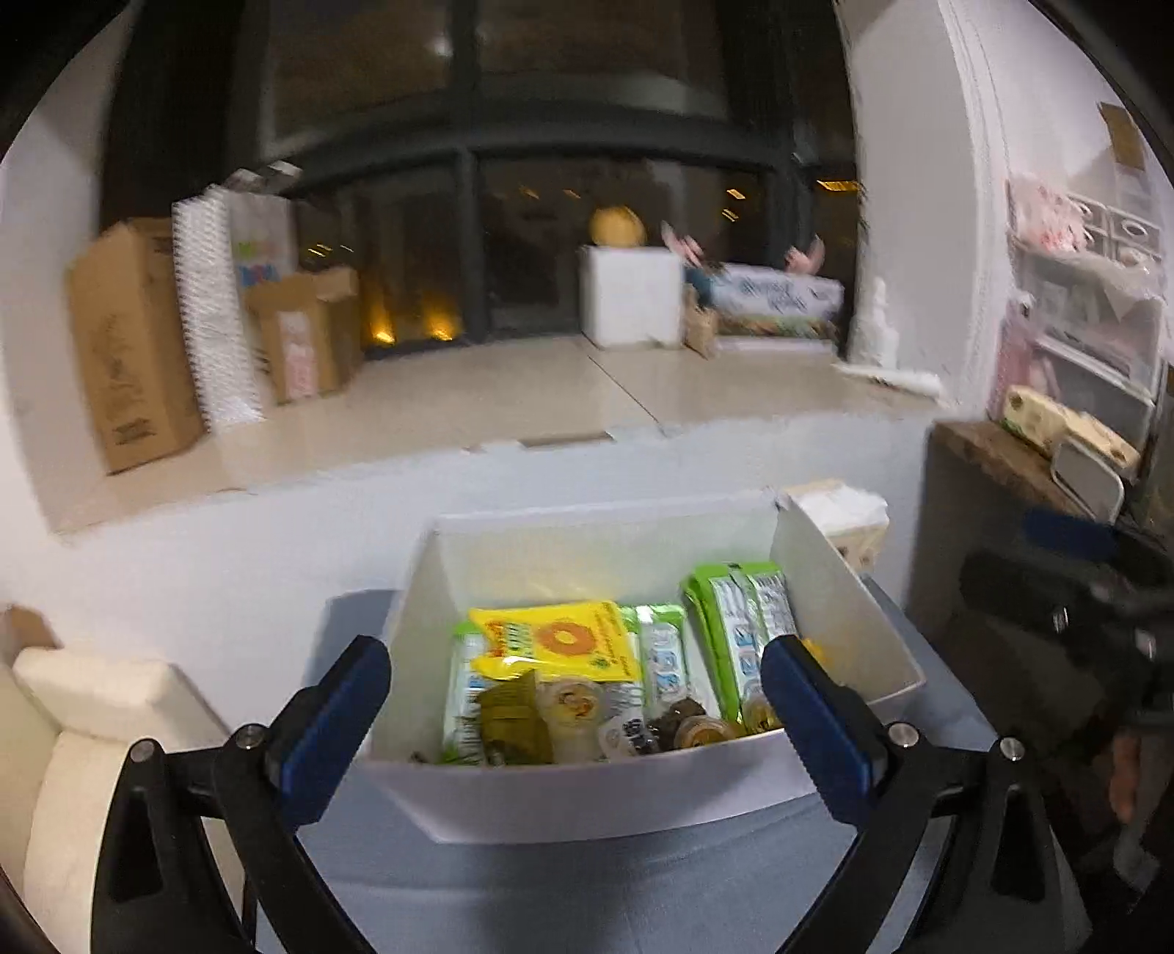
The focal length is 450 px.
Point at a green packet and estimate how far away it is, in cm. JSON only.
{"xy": [739, 604], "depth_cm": 32.7}
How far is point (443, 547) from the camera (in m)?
0.348
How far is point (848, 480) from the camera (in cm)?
54.2
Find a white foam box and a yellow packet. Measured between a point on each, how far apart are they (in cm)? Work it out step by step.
White foam box: pixel (617, 551), depth ≈ 35.8 cm
Yellow packet: pixel (577, 637), depth ≈ 34.1 cm
Offset across the image ≈ 7.3 cm
Depth offset = 35.8 - 34.1 = 1.7 cm
Total distance = √(offset across the image² + depth offset²) = √(7.3² + 1.7²) = 7.5 cm
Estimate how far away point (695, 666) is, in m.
0.333
